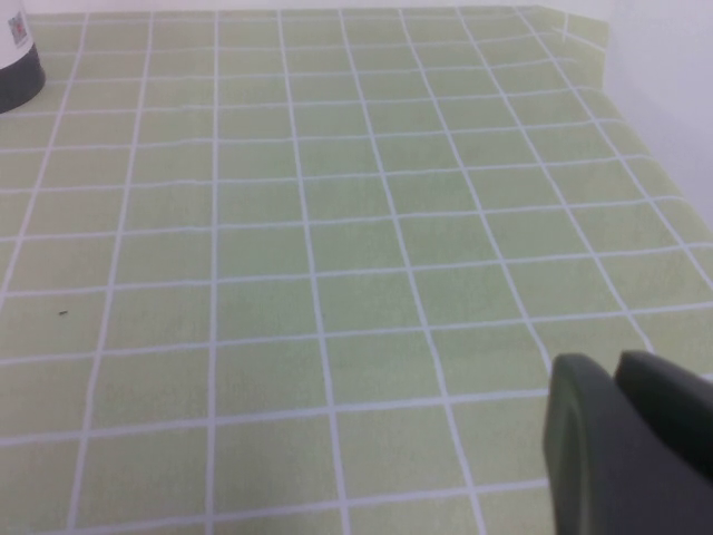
What's the range from the camera to pixel column 630, row 232?
approx. 37.8 cm

How far does pixel column 165, row 31 lie from the point of view of this shot?
approx. 51.5 cm

which is nearer, pixel column 238, row 331 or pixel column 78, row 134
pixel column 238, row 331

what's the real distance pixel column 706, row 482 to pixel column 238, row 331
approx. 25.8 cm

How far back from the lens is pixel column 313, row 353?
approx. 30.7 cm

At what distance from the camera does pixel column 706, row 482 appear?
approx. 7.4 cm

If I'm looking through this camera, how far away is pixel column 373, row 381?
approx. 29.8 cm

Measure the straight-line distance from pixel column 78, row 134 to pixel column 313, row 353.
approx. 22.7 cm

